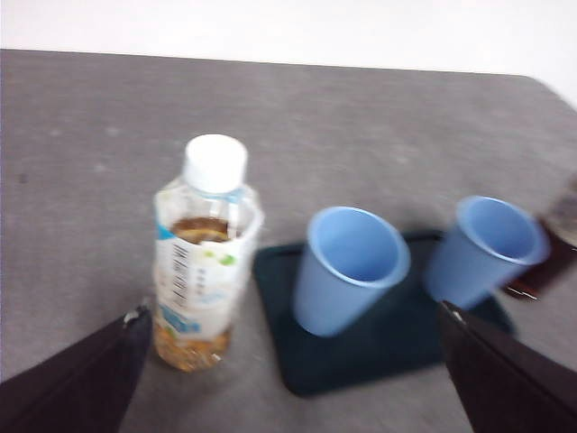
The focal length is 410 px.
I'm curious how wide the bottle at (209, 214) is.
(1) 6 centimetres
(2) 10 centimetres
(3) 17 centimetres
Answer:
1
